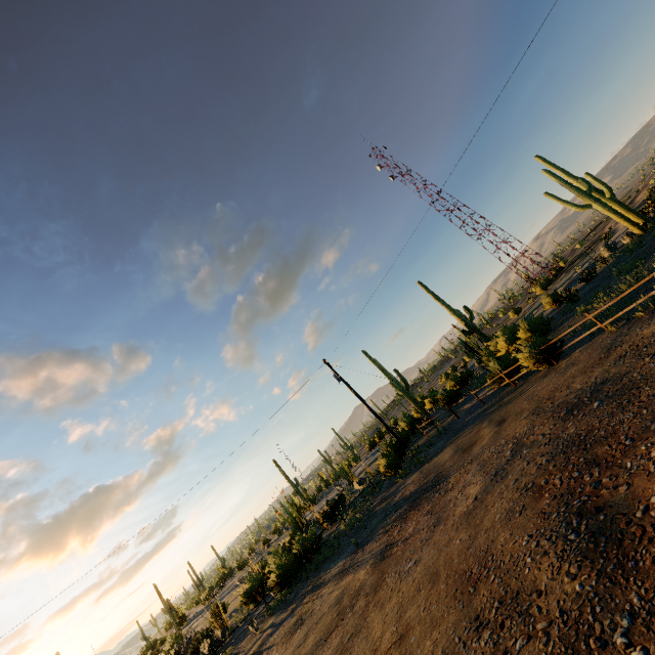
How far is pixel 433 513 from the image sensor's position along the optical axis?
972 centimetres

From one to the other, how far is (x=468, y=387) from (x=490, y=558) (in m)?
23.7

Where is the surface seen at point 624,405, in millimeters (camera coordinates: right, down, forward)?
(5677, 1495, 6254)

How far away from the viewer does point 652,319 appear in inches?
357

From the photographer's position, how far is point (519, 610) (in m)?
4.20

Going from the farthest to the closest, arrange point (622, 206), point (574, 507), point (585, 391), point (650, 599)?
point (622, 206) → point (585, 391) → point (574, 507) → point (650, 599)

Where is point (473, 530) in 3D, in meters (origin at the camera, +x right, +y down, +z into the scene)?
(3.01, 4.19, 6.76)

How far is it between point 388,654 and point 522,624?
2.96 metres

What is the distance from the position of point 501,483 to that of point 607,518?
3497mm

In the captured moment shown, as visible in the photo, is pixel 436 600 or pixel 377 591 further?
pixel 377 591

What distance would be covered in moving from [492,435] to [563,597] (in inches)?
341

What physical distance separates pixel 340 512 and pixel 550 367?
52.7ft

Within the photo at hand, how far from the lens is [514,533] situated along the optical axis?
5578mm

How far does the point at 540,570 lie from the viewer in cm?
440

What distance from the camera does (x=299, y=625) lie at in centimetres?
1096

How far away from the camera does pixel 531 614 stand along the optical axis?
13.1ft

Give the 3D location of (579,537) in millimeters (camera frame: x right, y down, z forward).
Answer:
(3331, 2777, 4324)

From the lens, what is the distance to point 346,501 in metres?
26.7

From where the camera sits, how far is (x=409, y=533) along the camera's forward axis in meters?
9.87

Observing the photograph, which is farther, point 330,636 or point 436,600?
point 330,636

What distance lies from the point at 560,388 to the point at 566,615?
8318 mm

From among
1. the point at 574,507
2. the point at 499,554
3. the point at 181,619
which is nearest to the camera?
the point at 574,507
